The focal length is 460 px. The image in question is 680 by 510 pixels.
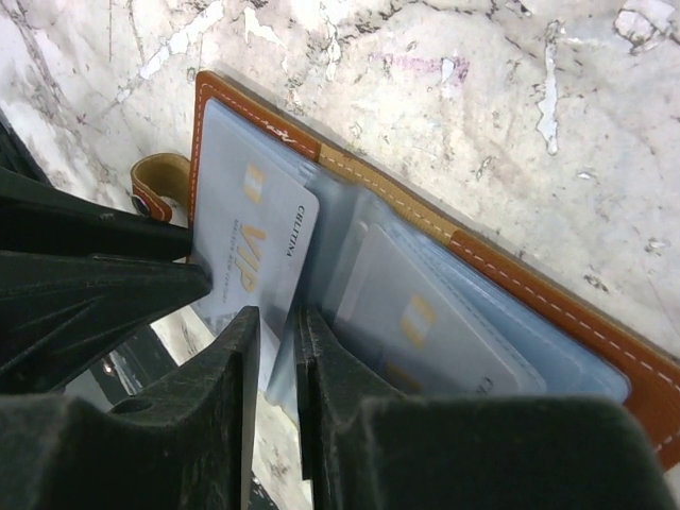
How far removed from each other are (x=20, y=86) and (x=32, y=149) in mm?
43

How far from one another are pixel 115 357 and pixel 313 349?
24.9 centimetres

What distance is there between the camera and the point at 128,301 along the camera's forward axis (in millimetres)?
155

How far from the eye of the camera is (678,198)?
8.3cm

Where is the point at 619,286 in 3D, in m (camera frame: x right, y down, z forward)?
(0.053, 0.006, 0.092)

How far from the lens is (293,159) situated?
128 mm

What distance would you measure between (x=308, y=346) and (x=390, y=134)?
0.056 meters

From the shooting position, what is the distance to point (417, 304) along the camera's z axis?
114mm

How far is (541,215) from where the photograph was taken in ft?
0.323

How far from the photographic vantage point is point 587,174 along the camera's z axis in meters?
0.091

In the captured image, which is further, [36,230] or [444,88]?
[36,230]

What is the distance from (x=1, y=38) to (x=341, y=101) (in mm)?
309

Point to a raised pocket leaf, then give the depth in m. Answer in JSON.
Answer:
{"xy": [329, 244], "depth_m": 0.130}

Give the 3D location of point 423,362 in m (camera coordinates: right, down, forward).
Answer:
(0.020, 0.027, 0.117)

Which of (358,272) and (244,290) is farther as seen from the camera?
(244,290)

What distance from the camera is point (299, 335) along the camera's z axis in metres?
0.124

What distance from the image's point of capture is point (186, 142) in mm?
178

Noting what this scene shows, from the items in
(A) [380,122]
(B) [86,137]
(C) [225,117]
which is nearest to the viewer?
(A) [380,122]
